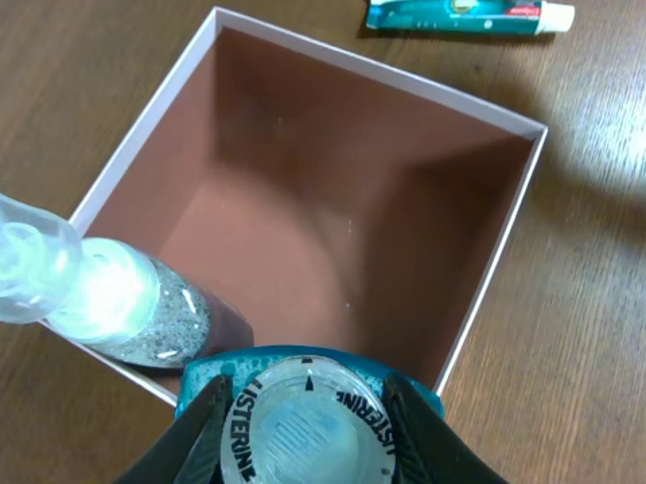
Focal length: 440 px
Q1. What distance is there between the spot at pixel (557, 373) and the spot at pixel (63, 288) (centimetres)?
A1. 26.6 centimetres.

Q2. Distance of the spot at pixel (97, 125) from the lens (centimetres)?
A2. 34.2 centimetres.

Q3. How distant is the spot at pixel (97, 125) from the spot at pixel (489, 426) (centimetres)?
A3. 35.4 centimetres.

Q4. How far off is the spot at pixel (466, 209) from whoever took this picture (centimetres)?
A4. 29.6 centimetres.

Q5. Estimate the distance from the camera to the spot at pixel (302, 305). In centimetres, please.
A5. 28.7 centimetres.

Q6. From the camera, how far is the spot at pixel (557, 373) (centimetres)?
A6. 26.5 centimetres.

